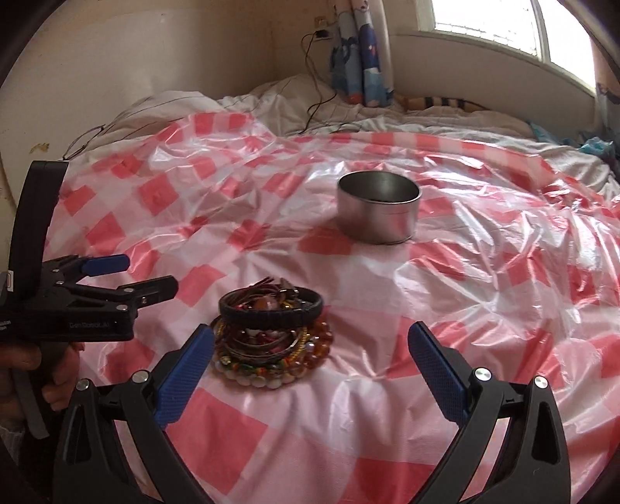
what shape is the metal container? Cylindrical, open at the top
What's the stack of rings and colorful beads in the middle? It's a pile of bangles and beaded jewelry.
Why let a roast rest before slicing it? Resting helps the meat hold on to its juices when you cut it.
For the log: distance between the bed at pixel (x=445, y=116) and the point at (x=361, y=437)? A rough figure will do. Spell it out. thirty-eight inches
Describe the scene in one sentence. A hand-held gripper with blue-padded fingers faces a pile of bangles and beaded jewelry and a metal cup on a red and white checked plastic sheet.
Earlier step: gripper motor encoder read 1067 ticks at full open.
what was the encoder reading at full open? 1067 ticks
